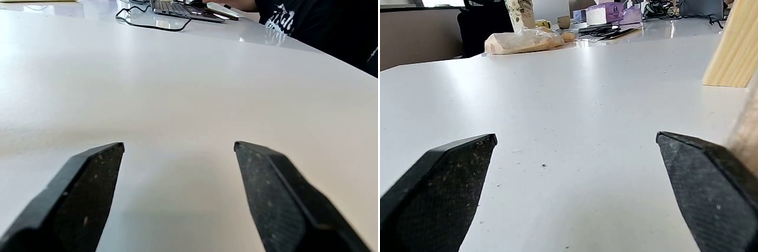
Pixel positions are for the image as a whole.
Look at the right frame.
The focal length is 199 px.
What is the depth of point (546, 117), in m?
0.201
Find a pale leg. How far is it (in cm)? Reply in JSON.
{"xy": [746, 28], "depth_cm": 17.9}
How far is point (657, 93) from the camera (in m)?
0.211
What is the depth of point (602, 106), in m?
0.206
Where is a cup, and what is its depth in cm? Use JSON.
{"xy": [520, 10], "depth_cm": 61.0}
